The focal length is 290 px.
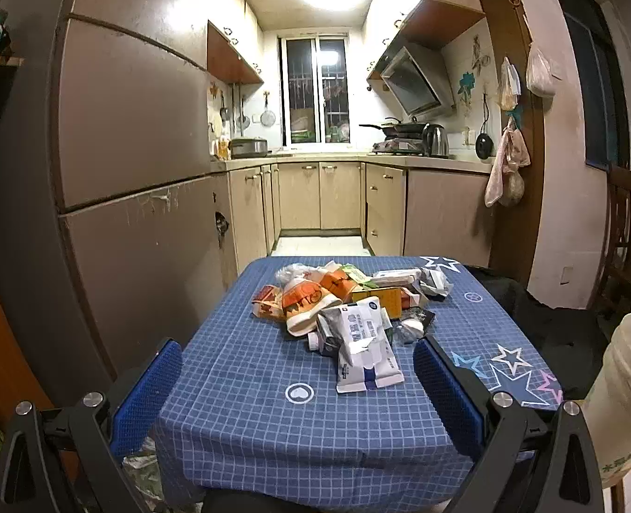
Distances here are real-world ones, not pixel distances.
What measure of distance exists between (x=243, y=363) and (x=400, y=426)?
242 millimetres

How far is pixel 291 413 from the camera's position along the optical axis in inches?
12.28

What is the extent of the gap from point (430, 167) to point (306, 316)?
1.040m

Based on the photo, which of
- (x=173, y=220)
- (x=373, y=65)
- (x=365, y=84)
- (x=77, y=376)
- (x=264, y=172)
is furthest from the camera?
(x=365, y=84)

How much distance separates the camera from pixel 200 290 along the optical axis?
2.642 ft

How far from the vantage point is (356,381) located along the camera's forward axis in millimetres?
348

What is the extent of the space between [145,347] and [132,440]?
0.573 meters

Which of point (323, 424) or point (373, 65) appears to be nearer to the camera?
point (323, 424)

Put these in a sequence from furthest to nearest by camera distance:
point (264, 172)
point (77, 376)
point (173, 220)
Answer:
point (264, 172)
point (173, 220)
point (77, 376)

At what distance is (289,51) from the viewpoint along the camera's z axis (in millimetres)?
2656

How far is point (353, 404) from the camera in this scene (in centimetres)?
32.5

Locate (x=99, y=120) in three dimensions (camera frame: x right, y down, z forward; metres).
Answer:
(-0.370, -0.238, 0.351)

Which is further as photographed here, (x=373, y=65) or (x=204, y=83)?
(x=373, y=65)

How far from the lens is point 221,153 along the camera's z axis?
2.371m

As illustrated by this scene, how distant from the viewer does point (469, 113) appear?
141.4 centimetres

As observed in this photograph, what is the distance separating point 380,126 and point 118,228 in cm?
212.4

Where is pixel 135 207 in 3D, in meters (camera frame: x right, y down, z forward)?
(-0.359, -0.099, 0.489)

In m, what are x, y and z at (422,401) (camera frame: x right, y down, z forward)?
(0.140, 0.184, 0.317)

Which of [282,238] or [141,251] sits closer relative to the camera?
[141,251]

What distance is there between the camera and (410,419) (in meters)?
0.292

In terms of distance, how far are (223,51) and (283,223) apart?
68.75 inches

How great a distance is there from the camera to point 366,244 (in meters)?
2.580

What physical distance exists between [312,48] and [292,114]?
849mm
